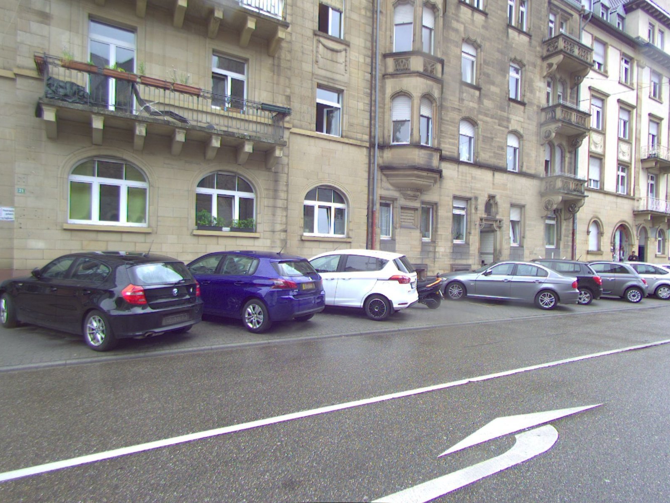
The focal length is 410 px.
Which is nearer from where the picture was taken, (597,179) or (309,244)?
(309,244)

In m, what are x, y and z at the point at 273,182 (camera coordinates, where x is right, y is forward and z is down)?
(-2.12, 14.17, -2.28)

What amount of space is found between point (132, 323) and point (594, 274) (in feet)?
48.9

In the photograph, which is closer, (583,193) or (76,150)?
(76,150)

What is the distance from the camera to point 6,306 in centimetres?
740

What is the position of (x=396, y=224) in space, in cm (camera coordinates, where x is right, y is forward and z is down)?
(267, 1767, -112)

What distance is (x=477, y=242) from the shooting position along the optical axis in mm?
21981

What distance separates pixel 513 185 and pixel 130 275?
1999 cm

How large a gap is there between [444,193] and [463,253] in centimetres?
295

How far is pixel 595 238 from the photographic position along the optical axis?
26.1m

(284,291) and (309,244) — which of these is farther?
(309,244)

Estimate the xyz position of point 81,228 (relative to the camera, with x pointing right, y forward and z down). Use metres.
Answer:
(-6.88, 11.33, -0.61)

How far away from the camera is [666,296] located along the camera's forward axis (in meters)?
17.1

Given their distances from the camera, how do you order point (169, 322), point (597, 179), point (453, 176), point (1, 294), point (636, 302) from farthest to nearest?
point (597, 179)
point (453, 176)
point (636, 302)
point (1, 294)
point (169, 322)

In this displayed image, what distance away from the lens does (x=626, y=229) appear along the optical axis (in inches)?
1106

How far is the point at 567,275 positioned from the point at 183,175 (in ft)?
40.1

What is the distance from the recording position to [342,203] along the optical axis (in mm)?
16382

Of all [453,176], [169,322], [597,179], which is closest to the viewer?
[169,322]

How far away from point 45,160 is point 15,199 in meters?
1.19

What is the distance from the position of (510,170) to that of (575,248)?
7381 mm

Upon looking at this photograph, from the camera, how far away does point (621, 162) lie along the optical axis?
27847 mm

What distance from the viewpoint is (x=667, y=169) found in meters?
30.1

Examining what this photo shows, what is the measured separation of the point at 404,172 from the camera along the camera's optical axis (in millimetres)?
16844
